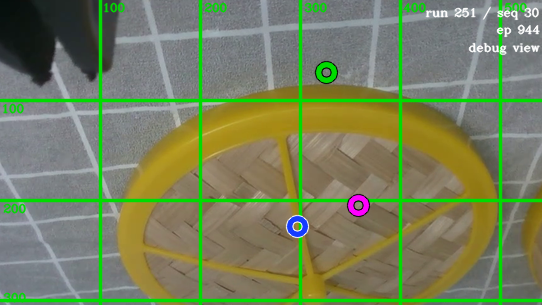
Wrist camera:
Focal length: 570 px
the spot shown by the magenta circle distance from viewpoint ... 30.2 cm.
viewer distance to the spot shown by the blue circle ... 30.7 cm.
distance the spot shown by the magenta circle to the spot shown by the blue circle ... 3.5 cm.
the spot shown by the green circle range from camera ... 27.3 cm.
